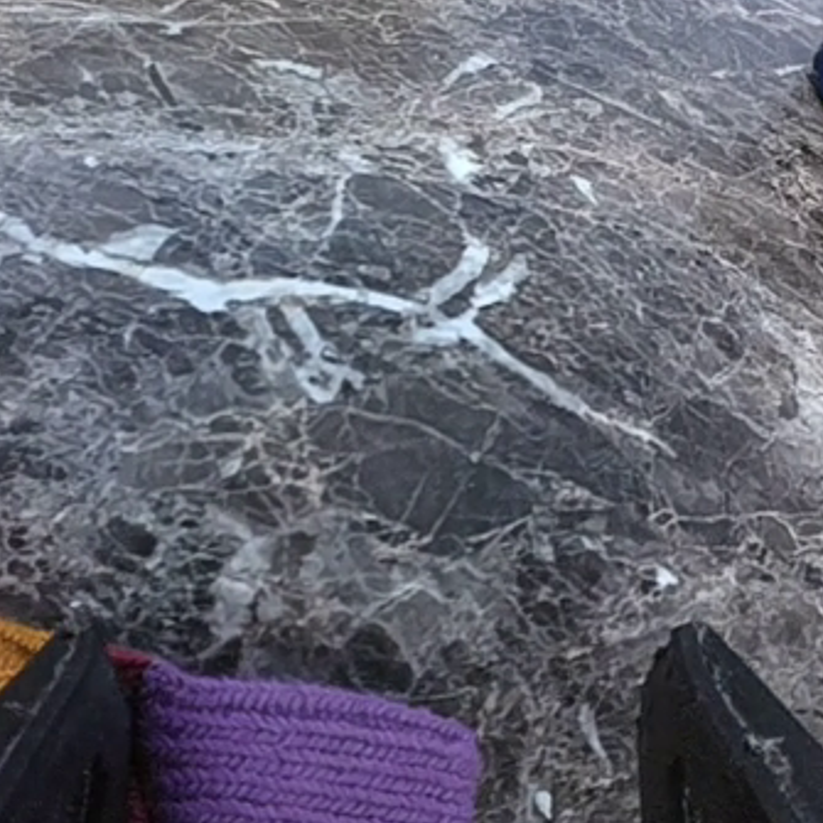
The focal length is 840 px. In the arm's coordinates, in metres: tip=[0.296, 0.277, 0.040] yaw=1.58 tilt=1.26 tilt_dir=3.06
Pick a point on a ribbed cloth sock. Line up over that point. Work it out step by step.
Ribbed cloth sock: pixel (313, 807)
Where the gripper would land: (353, 709)
Gap right in the picture ~ -0.004 m
Gap up in the picture ~ -0.012 m
Picture right, in the arm's axes = (cos(yaw), sin(yaw)) = (cos(1.58), sin(1.58)) = (-0.009, 1.000)
Picture up, in the arm's axes = (-sin(yaw), cos(yaw)) = (-1.000, -0.009)
Move = gap right * picture right + gap up * picture up = -0.004 * (-0.009, 1.000) + (-0.012) * (-1.000, -0.009) = (0.012, -0.004) m
New position = tip + move = (0.296, 0.277) + (0.012, -0.004) = (0.308, 0.273) m
Length of the move = sqrt(0.012**2 + (-0.004)**2) = 0.013 m
Lined up before the move (within 0.02 m)? 0.013 < 0.02, so yes
